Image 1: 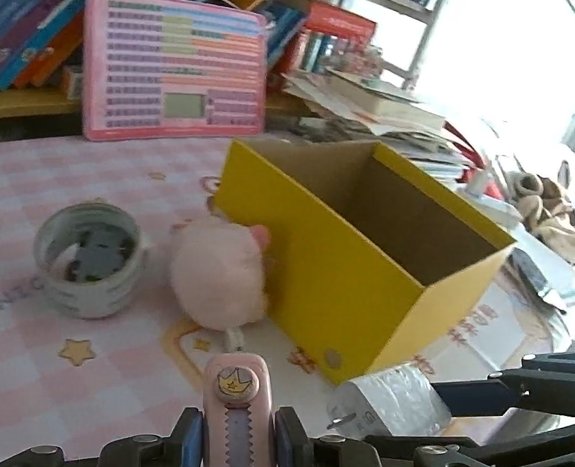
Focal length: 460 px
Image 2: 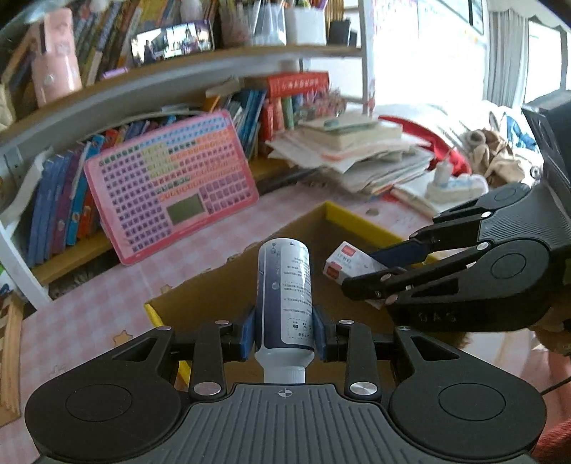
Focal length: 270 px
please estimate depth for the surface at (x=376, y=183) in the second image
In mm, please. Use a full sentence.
The camera sees the surface at (x=376, y=183) in the second image at a depth of 528 mm.

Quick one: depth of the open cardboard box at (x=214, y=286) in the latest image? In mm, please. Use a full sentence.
The open cardboard box at (x=214, y=286) in the latest image sits 260 mm from the camera.

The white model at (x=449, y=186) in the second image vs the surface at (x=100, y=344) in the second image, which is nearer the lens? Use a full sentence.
Of the surface at (x=100, y=344) in the second image and the white model at (x=449, y=186) in the second image, the one nearer the lens is the surface at (x=100, y=344) in the second image.

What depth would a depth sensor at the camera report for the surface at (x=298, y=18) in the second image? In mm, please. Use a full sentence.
The distance between the camera and the surface at (x=298, y=18) in the second image comes out to 422 mm.

